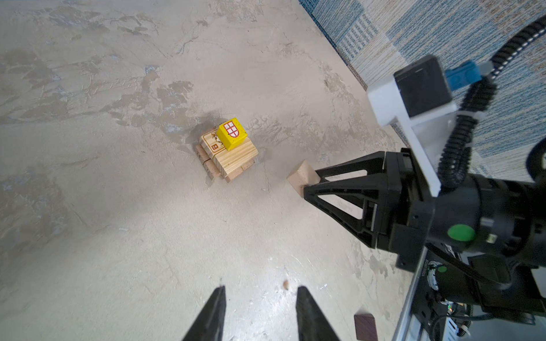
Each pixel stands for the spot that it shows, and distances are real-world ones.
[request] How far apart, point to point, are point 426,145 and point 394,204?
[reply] approximately 4.9 centimetres
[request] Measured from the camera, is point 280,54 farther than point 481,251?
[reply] yes
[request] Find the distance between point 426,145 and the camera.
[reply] approximately 15.9 centimetres
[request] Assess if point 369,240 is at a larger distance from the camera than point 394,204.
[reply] yes
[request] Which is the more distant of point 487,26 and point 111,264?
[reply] point 487,26
